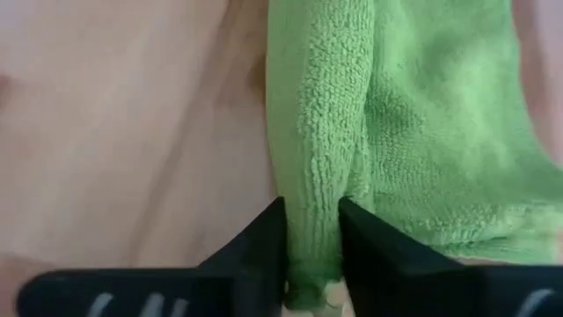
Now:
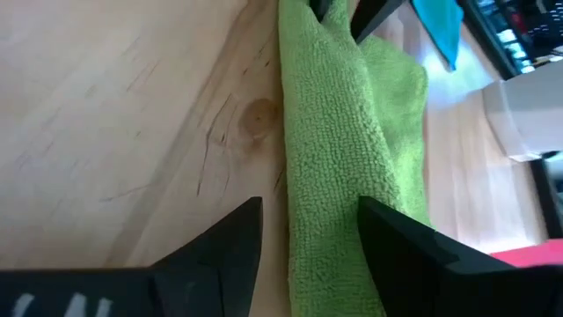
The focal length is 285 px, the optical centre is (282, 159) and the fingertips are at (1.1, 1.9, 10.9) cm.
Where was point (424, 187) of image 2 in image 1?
[526, 97]
